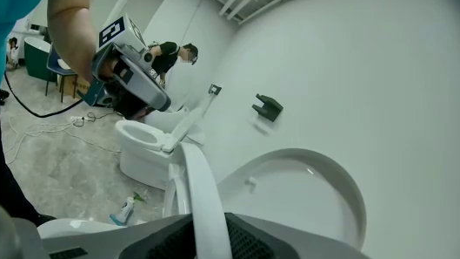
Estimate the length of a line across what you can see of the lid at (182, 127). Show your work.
True size ≈ 45.9 cm
Edges: (164, 150), (199, 108)
Size in pixels = √((199 - 164)² + (150 - 108)²) = 55 px
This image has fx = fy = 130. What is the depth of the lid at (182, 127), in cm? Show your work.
Distance from the camera = focal length · true size / size in pixels = 130 · 45.9 / 55 = 108.5 cm
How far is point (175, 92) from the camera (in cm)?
248.6
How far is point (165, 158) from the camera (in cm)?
102.2
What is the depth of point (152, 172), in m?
1.10
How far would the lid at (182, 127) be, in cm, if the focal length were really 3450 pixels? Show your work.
Distance from the camera = focal length · true size / size in pixels = 3450 · 45.9 / 55 = 2879.2 cm
